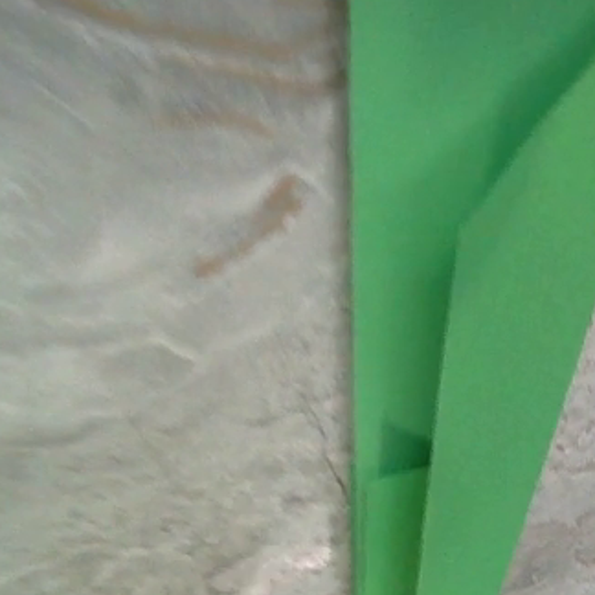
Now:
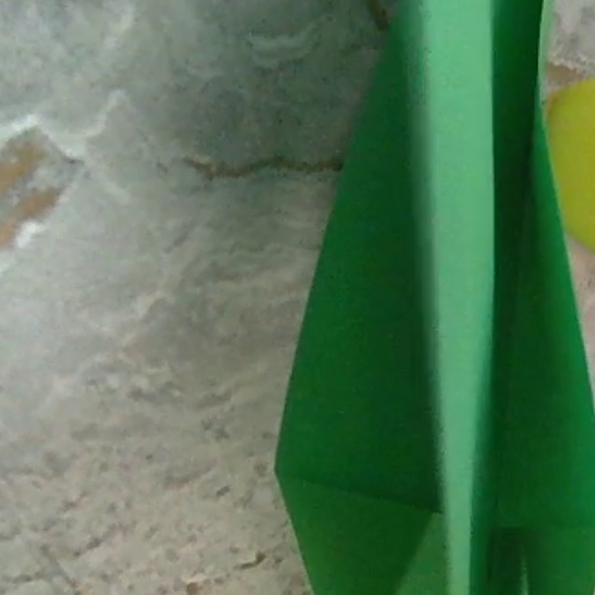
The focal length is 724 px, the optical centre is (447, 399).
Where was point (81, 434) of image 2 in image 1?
[317, 330]
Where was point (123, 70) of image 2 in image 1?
[328, 137]
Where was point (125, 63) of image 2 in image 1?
[329, 133]
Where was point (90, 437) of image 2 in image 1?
[321, 332]
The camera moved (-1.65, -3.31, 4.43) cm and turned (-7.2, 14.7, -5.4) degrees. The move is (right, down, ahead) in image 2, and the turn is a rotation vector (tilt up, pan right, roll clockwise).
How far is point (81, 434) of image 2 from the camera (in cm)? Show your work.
In image 1: (317, 330)
Lens distortion: small
With the camera's turn undone = (317, 330) rotated by (7.2, -14.7, 5.4) degrees = (119, 203)
Disparity in y = 203 − 434 = -231 px
Pixels from centre = 203 − 399 = -196 px
Depth = (focal length × move down − pixels from centre × move ahead) ÷ disparity = (724 × (-3.31) − (-196) × 4.43) ÷ (-231) = (-2396.44 − (-868.28)) ÷ (-231) = -1528.16 ÷ (-231) = 6.6 cm
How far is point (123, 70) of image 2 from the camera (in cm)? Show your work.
In image 1: (328, 137)
Lens distortion: small
With the camera's turn undone = (328, 137) rotated by (7.2, -14.7, 5.4) degrees = (145, -19)
Disparity in y = -19 − 70 = -89 px
Pixels from centre = -19 − 399 = -418 px
Depth = (focal length × move down − pixels from centre × move ahead) ÷ disparity = (724 × (-3.31) − (-418) × 4.43) ÷ (-89) = (-2396.44 − (-1851.74)) ÷ (-89) = -544.7 ÷ (-89) = 6.1 cm
